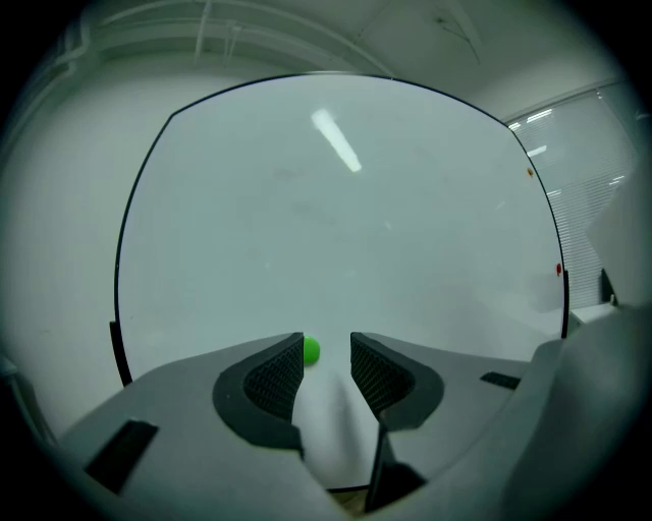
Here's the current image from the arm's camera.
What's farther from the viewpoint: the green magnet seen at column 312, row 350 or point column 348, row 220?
Point column 348, row 220.

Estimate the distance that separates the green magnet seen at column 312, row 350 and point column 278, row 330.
Roughly 42 mm.

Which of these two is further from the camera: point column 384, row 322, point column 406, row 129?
Point column 406, row 129.

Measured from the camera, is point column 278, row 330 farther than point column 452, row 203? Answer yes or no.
No.

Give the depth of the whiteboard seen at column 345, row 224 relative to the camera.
Roughly 171 mm.

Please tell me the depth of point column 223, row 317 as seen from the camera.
Roughly 153 mm.

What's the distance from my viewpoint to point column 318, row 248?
Roughly 167 mm.

